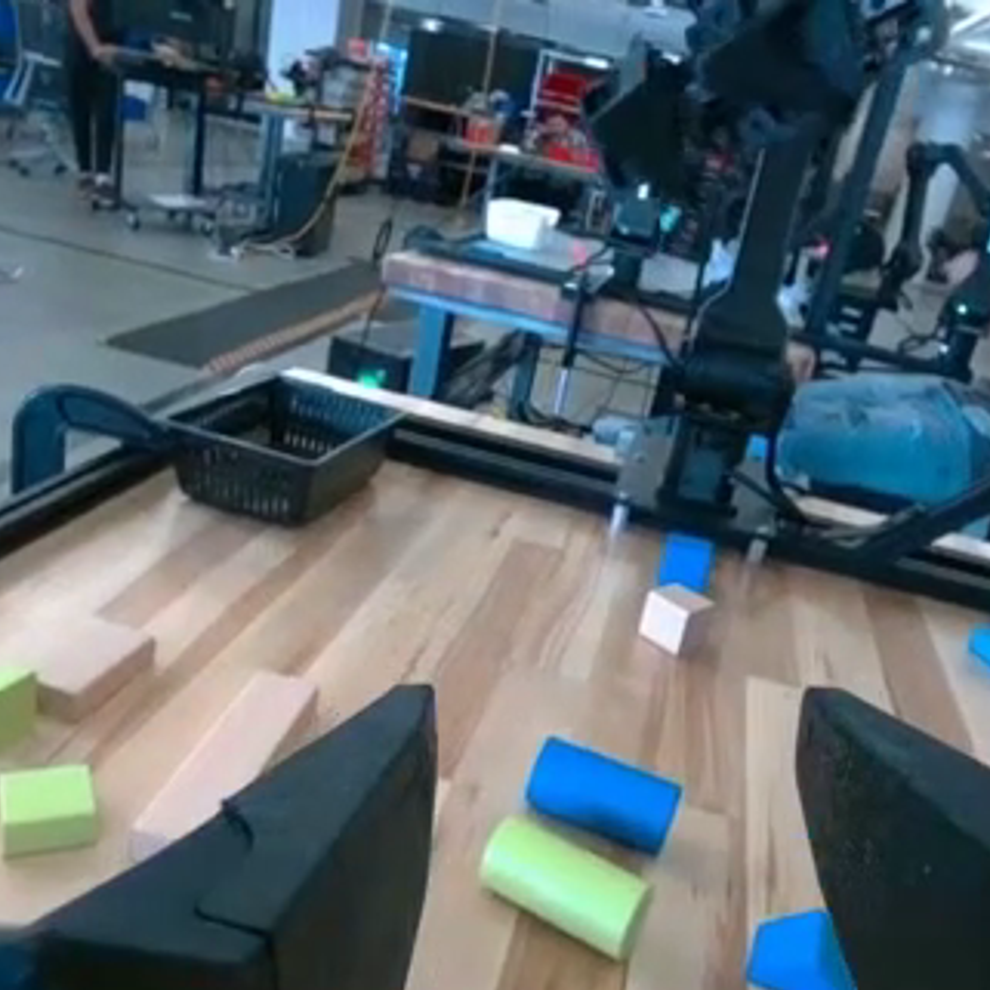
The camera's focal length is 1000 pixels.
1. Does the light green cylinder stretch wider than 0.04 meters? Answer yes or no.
no
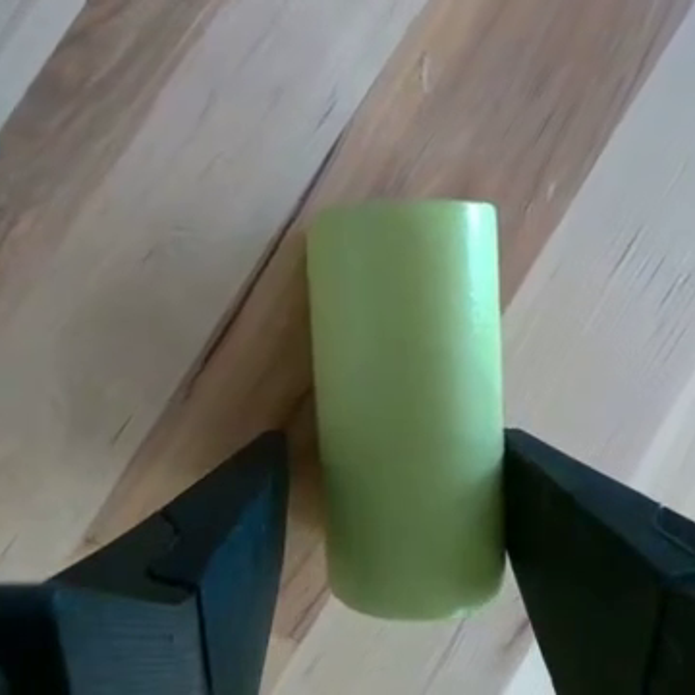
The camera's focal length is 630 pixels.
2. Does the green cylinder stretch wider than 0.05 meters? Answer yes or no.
no
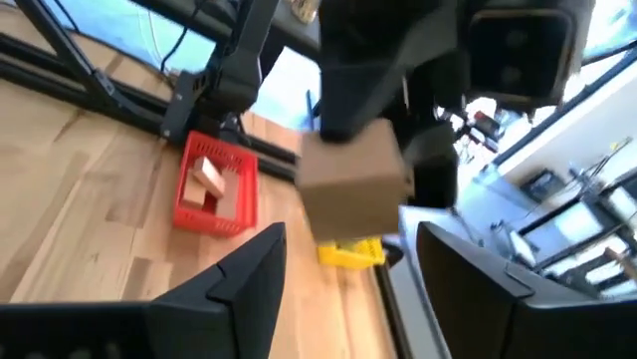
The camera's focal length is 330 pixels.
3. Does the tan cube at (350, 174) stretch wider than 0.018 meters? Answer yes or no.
yes
